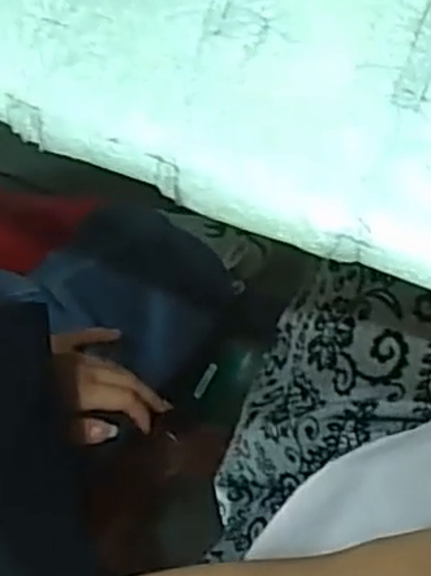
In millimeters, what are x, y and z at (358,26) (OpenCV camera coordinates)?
(42, -76, 231)

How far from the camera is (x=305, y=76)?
235mm

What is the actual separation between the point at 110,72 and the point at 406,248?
0.342 feet

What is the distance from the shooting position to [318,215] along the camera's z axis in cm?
24.0

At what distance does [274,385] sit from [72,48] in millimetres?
238

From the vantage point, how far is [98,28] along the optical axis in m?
0.250

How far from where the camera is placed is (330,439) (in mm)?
366

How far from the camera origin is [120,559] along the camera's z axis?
820 millimetres

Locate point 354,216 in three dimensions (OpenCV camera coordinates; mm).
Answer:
(41, -21, 237)

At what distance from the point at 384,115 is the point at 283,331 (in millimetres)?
227

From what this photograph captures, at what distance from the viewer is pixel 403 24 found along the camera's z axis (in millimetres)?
229

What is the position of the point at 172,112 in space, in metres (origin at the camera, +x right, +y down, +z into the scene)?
(-0.013, -0.053, 0.246)

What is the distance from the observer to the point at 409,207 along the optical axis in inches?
9.20

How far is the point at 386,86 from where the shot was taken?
0.231 m

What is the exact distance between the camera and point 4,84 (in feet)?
0.859

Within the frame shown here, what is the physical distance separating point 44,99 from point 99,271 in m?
0.482

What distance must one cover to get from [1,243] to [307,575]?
65.2 cm

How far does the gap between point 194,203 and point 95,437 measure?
33.1 centimetres
